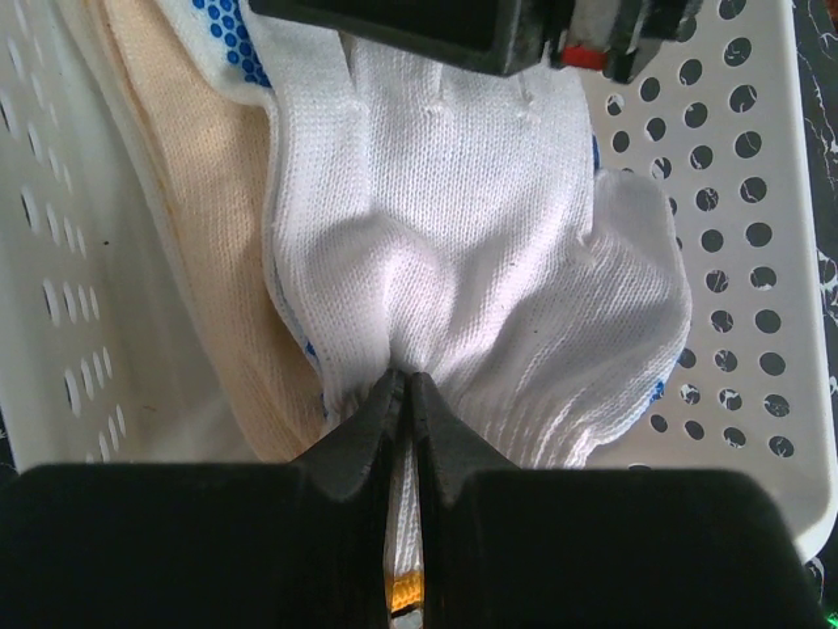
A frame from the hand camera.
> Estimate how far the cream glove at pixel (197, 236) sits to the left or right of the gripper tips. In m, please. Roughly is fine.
Left by 0.05m
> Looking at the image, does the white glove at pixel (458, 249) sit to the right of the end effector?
Yep
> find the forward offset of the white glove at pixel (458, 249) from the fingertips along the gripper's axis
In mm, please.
Approximately 26mm
